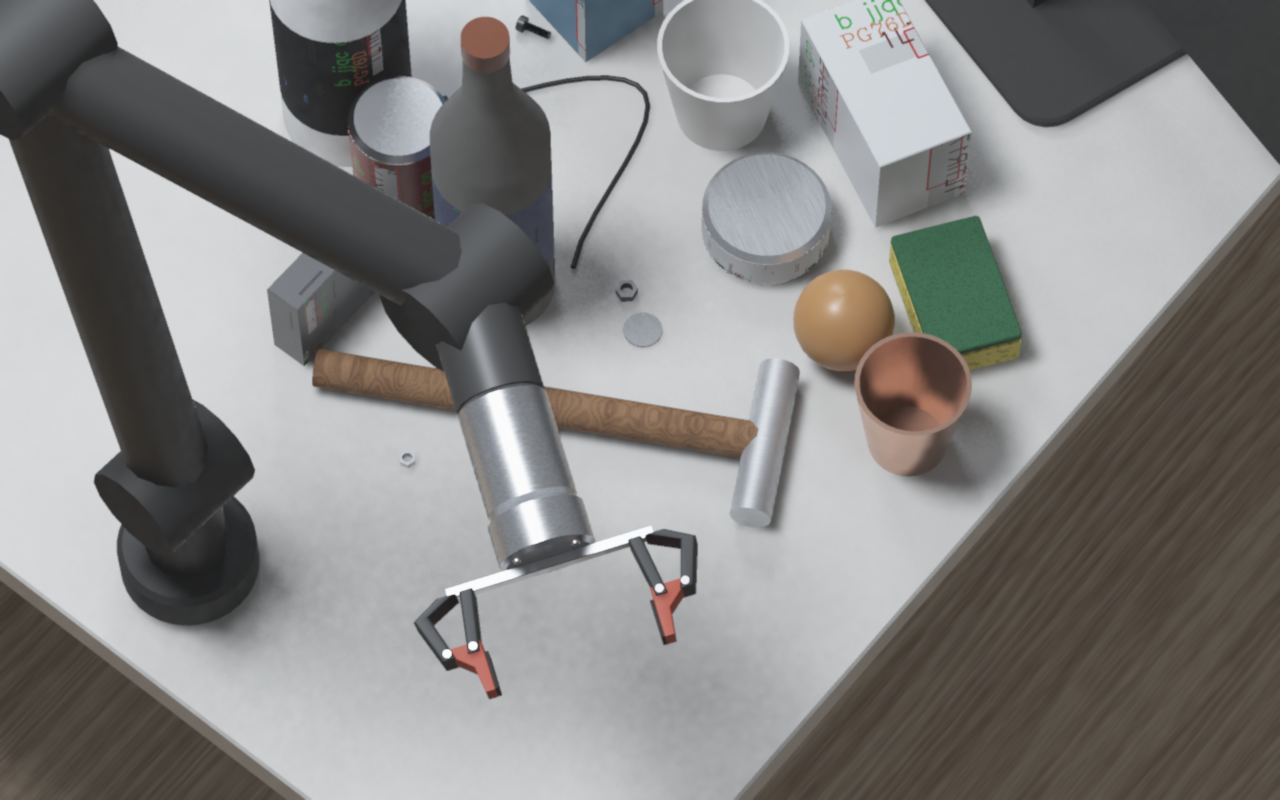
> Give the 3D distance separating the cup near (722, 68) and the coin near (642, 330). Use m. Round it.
~0.2 metres.
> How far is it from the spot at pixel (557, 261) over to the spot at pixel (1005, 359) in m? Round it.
~0.3 metres.
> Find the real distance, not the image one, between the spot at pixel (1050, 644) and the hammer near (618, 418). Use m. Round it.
~0.8 metres.
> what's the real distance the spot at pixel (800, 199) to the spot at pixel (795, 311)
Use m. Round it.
~0.1 metres.
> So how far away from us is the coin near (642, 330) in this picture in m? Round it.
~3.3 metres.
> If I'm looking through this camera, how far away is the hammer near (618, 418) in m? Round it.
~3.2 metres.
